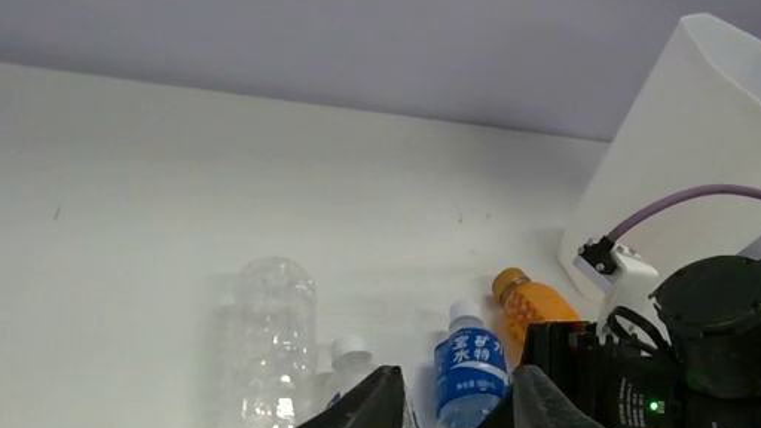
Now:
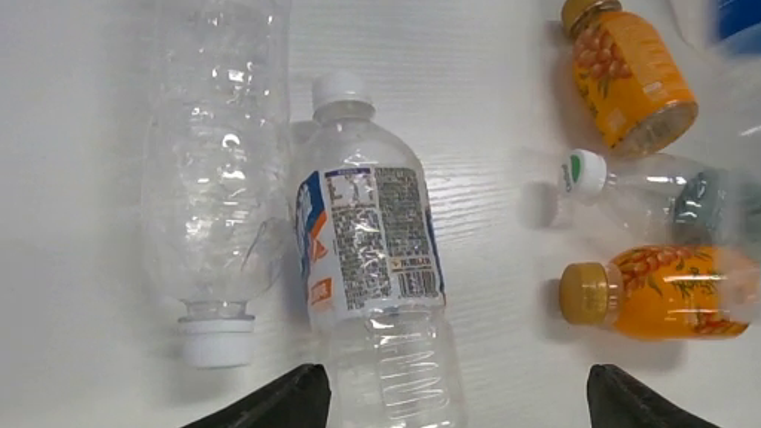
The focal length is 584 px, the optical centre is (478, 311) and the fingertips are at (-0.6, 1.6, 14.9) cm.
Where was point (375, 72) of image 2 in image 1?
[370, 338]
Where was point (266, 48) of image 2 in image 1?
[302, 325]
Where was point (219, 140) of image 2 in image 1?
[275, 380]
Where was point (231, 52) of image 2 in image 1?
[281, 330]
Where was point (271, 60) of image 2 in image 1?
[305, 332]
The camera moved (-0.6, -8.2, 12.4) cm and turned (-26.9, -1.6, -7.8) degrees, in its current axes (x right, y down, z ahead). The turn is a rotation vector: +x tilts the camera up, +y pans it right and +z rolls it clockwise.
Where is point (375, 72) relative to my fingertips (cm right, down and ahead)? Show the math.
In image 1: (370, 338)
Lens distortion: small
With the camera's turn undone = (370, 338) rotated by (26.9, 1.6, 7.8) degrees = (394, 33)
Parallax in y = 33 - 72 = -39 px
Pixels from centre = 33 - 311 = -278 px
Depth = (focal length * move down - pixels from centre * move ahead) / parallax = (584 * (-8.2) - (-278) * 12.4) / (-39) = (-4788.8 - (-3447.2)) / (-39) = -1341.6 / (-39) = 34.4 cm
Right of the camera = (x - centre x) * depth / focal length = (375 - 478) * 34.4 / 584 = -6.1 cm
Down from the camera = (y - centre y) * depth / focal length = (72 - 311) * 34.4 / 584 = -14.1 cm
From the fingertips = (right, down, depth) - fingertips = (-6.1, -14.1, 34.4) - (-0.6, 1.6, 14.9) = (-5.5, -15.7, 19.5) cm
Is that point where the fingertips would close? no
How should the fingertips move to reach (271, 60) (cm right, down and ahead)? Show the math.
In image 1: (305, 332)
Lens distortion: small
With the camera's turn undone = (305, 332) rotated by (26.9, 1.6, 7.8) degrees = (324, 16)
Parallax in x = 324 - 271 = 53 px
Pixels from centre = 324 - 478 = -154 px
Depth = (focal length * move right - pixels from centre * move ahead) / parallax = (584 * (-0.6) - (-154) * 12.4) / 53 = (-350.4 - (-1909.6)) / 53 = 1559.2 / 53 = 29.4 cm
Right of the camera: about -10.5 cm
Down from the camera: about -12.8 cm
From the fingertips = (right, down, depth) - fingertips = (-10.5, -12.8, 29.4) - (-0.6, 1.6, 14.9) = (-9.9, -14.4, 14.5) cm
Is that point where the fingertips would close? no
